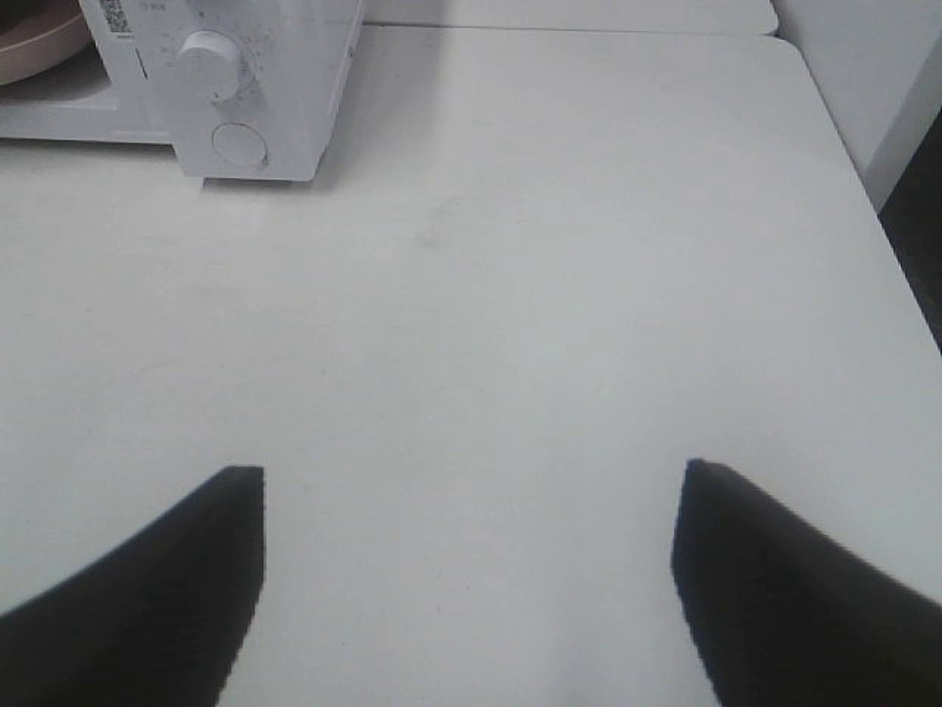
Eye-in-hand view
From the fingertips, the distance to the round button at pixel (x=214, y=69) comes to 392 mm.
